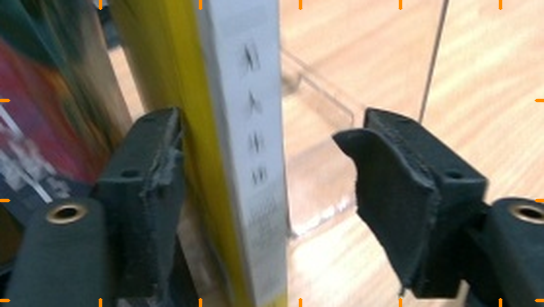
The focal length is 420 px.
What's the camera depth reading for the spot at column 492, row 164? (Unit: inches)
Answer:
9.4in
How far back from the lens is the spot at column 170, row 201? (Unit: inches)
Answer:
3.3in
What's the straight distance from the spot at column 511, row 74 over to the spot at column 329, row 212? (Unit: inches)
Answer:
6.7in
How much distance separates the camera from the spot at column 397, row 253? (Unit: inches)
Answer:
3.6in
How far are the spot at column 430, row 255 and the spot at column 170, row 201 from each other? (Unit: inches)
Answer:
2.0in
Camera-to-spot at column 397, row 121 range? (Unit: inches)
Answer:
4.0in
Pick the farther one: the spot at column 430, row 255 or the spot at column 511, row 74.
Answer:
The spot at column 511, row 74
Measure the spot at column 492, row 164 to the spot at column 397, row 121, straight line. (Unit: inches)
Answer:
6.5in
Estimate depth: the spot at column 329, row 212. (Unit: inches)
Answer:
8.7in
